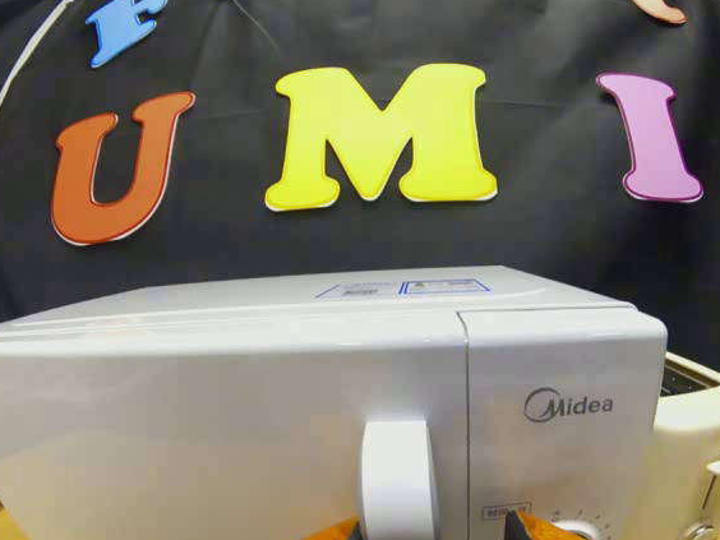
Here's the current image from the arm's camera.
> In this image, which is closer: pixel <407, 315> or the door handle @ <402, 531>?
The door handle @ <402, 531>
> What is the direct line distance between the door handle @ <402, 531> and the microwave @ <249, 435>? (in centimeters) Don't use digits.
Six centimetres
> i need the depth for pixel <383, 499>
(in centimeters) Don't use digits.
Nine centimetres
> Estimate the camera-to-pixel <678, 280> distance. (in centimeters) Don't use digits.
Fifty-three centimetres
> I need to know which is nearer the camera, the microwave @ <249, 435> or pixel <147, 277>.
The microwave @ <249, 435>
